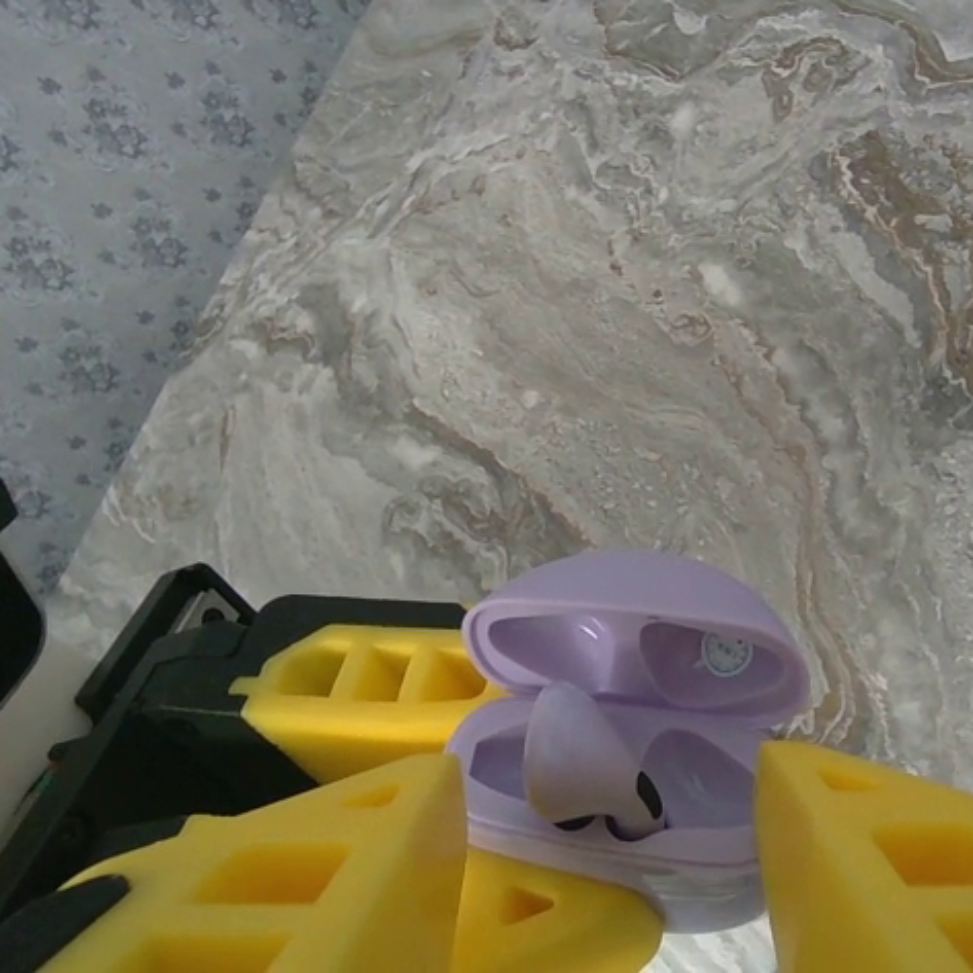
Q1. Cropping away the half of the image with the lid, which half would be kept, right or left?
A1. Left.

Q2. Panning which way, left or right, would be a mistake if you want the charging case near (690,665) centred in the shot?
A2. Left.

Q3. Which side of the image has the lid in it, left or right?
A3. Right.

